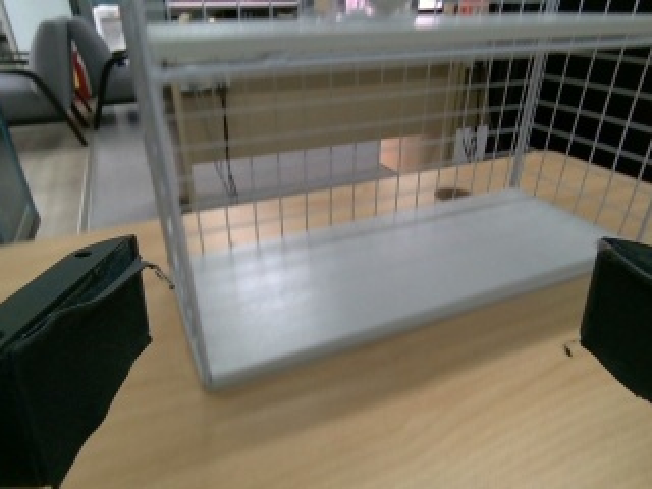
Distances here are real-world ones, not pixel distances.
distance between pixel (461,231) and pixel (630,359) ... 14.8in.
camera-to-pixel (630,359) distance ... 3.1in.
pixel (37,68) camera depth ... 114.3in.
